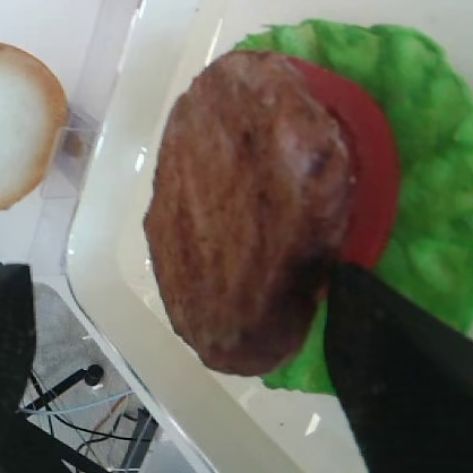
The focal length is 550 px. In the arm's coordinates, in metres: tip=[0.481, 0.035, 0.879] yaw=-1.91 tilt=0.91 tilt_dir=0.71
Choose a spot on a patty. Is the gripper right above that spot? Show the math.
Patty: pixel (251, 205)
Going straight down, the gripper lands at: (222, 291)
Gap right in the picture ≈ 0.009 m
Gap up in the picture ≈ 0.020 m
Picture right, in the arm's axes = (cos(yaw), sin(yaw)) = (cos(-1.91), sin(-1.91)) = (-0.333, -0.943)
Picture up, in the arm's axes = (-sin(yaw), cos(yaw)) = (0.943, -0.333)
Move = gap right · picture right + gap up · picture up = 0.009 · (-0.333, -0.943) + 0.020 · (0.943, -0.333) = (0.016, -0.015) m
Goal = tip + move = (0.481, 0.035) + (0.016, -0.015) = (0.497, 0.020) m
Length of the move = √(0.016² + (-0.015)²) = 0.022 m
Lined up (within 0.02 m)? 0.022 ≥ 0.02, so no
